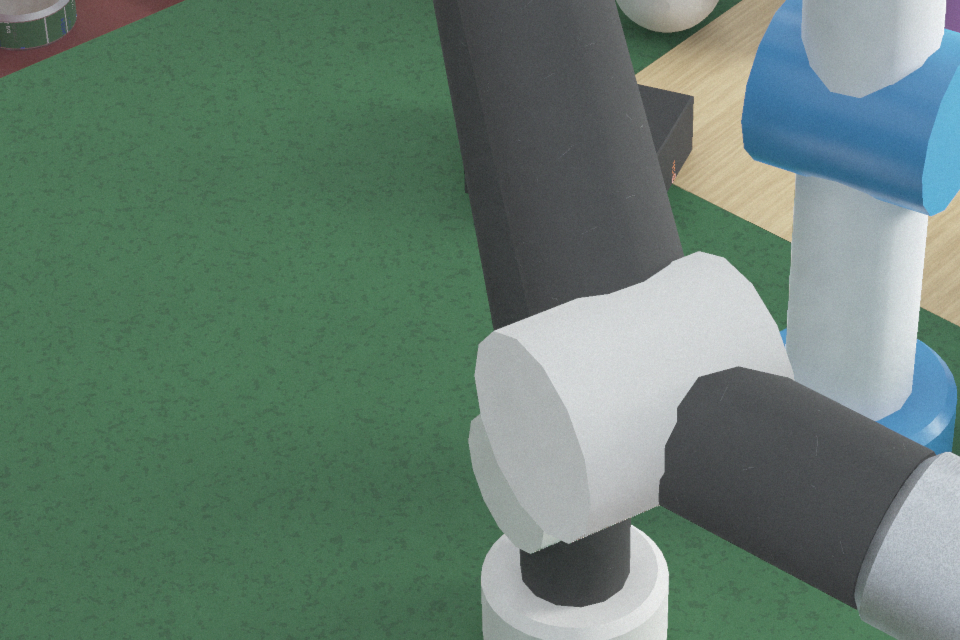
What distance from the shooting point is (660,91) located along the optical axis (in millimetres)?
1344

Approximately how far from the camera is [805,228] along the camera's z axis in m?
1.12

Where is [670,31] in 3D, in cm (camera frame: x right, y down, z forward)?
(9.0, -13.6, 142.1)

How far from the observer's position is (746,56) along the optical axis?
1417 mm

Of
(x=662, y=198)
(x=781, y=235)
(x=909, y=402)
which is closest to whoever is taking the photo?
(x=662, y=198)

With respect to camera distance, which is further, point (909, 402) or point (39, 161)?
point (39, 161)

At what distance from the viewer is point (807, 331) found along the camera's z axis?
1.15 m

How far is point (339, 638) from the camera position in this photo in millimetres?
1130

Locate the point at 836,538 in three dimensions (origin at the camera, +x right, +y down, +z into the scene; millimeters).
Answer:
(80, 49, 673)

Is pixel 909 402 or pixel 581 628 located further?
pixel 909 402

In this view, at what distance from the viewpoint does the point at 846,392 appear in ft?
3.79

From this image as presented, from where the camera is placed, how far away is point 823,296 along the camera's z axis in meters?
1.13

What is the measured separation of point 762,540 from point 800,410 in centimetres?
3.1

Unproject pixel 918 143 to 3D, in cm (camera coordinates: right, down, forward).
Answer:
(15.4, -6.2, 105.7)

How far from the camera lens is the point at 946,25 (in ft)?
4.57

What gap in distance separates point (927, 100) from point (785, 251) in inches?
10.00

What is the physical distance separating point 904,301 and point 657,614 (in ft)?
0.50

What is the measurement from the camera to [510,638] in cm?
109.5

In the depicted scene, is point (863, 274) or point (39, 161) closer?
point (863, 274)

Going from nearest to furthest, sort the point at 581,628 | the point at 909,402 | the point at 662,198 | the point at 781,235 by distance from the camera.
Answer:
the point at 662,198 < the point at 581,628 < the point at 909,402 < the point at 781,235

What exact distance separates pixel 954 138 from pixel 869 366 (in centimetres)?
10.8

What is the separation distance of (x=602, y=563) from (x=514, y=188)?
14.31 inches

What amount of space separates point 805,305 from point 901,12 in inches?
5.63
